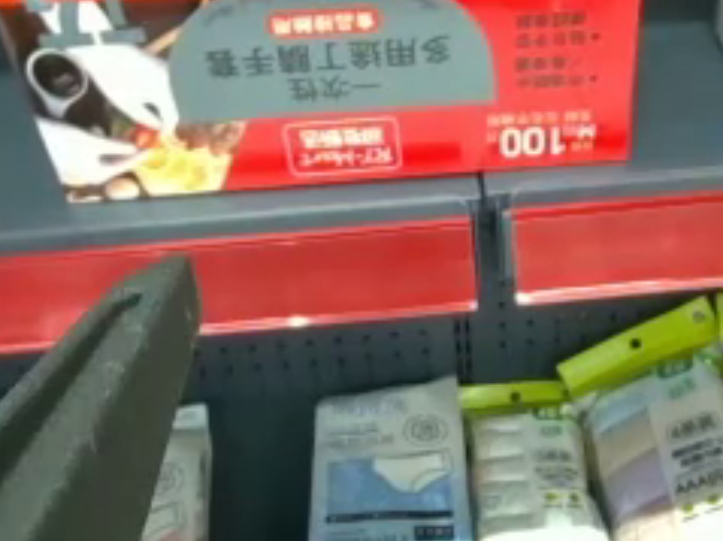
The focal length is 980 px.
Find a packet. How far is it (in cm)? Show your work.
Position in the image: (543, 530)
Endpoints: (473, 487), (584, 474)
Apparent size = √((584 − 473)² + (487 − 474)²) = 112 px
Physical size ≈ 9.1 cm
Distance from the camera = focal length × physical size / apparent size = 980 × 9.1 / 112 = 79.6 cm
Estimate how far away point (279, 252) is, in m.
0.404
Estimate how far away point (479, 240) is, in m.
0.425
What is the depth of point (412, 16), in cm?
37.5
